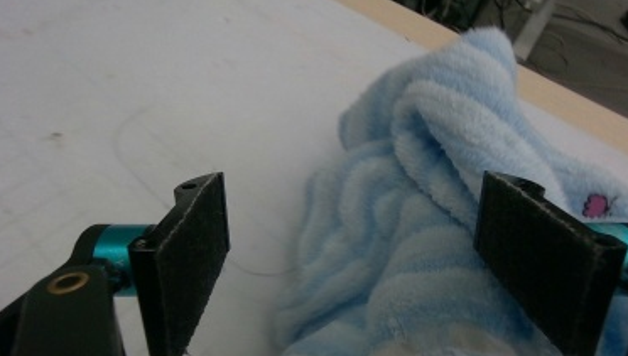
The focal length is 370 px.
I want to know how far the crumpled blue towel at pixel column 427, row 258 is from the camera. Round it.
About 11 cm
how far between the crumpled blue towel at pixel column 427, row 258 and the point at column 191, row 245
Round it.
About 7 cm
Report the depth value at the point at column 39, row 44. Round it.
About 26 cm
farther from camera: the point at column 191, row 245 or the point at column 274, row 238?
The point at column 274, row 238
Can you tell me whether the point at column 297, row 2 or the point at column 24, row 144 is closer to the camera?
The point at column 24, row 144
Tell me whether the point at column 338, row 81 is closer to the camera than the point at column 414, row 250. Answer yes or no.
No
